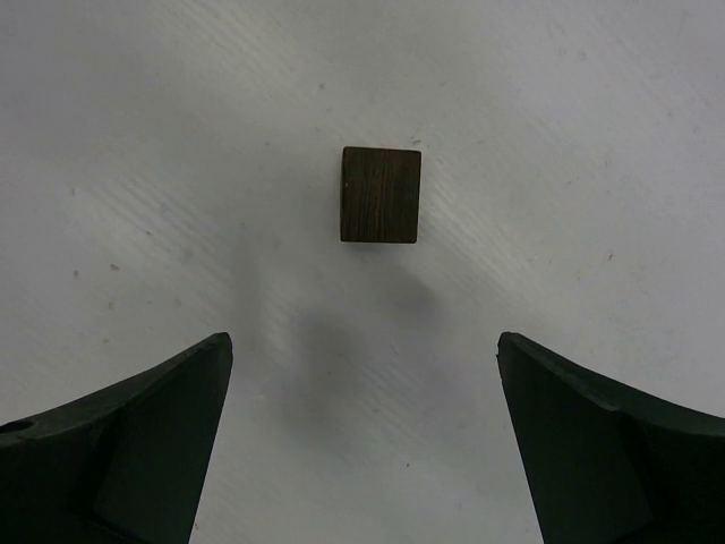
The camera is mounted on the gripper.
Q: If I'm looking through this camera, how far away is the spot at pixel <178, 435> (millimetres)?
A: 106 mm
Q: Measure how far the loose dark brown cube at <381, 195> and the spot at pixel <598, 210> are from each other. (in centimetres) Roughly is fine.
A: 10 cm
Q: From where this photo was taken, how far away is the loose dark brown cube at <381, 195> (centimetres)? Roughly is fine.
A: 17 cm
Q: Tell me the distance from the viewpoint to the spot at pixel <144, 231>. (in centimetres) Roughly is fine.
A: 18 cm
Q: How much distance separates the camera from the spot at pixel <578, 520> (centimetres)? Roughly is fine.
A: 9 cm
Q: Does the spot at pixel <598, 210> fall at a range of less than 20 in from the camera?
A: yes
